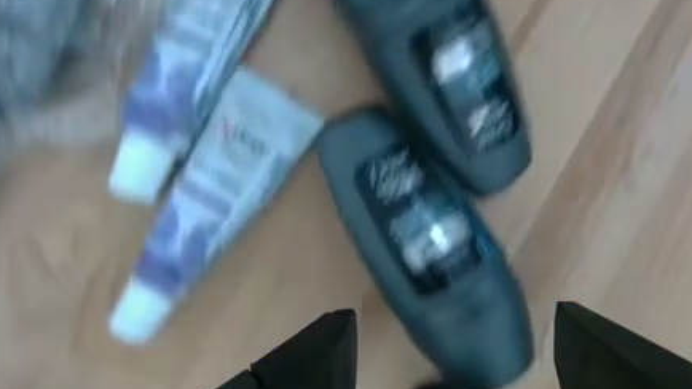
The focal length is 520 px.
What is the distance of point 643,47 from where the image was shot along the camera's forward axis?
0.679 feet

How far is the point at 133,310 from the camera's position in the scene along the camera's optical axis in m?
0.177

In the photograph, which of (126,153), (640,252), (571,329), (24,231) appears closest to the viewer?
(571,329)

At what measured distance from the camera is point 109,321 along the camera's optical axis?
0.197 m

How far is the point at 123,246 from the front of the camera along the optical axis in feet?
0.641

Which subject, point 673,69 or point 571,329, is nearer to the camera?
point 571,329

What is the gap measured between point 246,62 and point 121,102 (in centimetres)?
4.4

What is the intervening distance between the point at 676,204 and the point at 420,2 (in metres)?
0.149

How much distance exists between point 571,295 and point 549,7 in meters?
0.120

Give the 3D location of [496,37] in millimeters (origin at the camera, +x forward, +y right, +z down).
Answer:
(171, 50, -52)

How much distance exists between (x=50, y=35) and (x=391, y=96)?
107mm

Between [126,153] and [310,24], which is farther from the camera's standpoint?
[310,24]

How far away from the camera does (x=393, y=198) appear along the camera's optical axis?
0.565ft

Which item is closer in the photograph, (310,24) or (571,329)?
(571,329)

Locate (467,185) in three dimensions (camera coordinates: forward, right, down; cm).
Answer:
(18.1, 4.4, -0.3)

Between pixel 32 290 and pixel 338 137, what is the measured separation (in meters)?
0.123

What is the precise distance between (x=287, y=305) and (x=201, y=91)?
0.084m

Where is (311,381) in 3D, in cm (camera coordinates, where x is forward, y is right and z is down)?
(7.2, -0.5, 2.6)

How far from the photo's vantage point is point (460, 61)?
16.5 centimetres

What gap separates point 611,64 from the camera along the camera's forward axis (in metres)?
0.206

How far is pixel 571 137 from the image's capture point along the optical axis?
0.207m

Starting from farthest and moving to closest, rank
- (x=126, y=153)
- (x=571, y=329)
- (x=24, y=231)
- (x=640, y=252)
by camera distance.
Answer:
(x=640, y=252), (x=24, y=231), (x=126, y=153), (x=571, y=329)

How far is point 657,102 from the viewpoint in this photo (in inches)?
8.24
